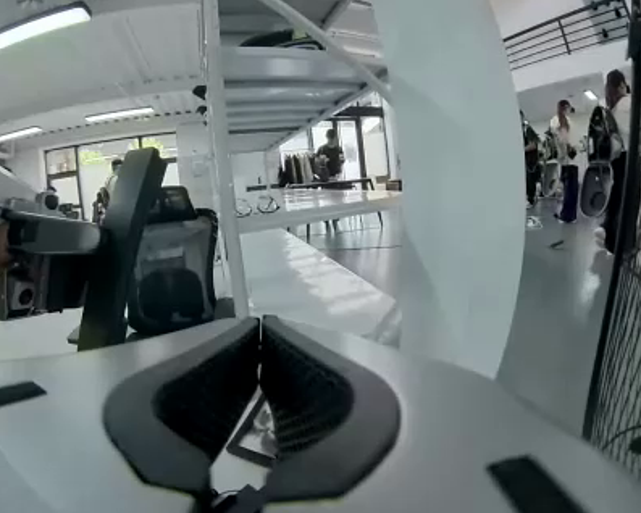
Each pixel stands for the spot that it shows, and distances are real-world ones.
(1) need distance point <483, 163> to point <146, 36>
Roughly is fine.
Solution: approximately 126 inches
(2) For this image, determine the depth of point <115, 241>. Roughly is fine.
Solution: approximately 6 inches
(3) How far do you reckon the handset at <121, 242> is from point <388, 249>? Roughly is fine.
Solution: approximately 109 inches
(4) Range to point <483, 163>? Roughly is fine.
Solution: approximately 16 inches
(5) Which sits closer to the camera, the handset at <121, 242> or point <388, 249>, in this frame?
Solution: the handset at <121, 242>
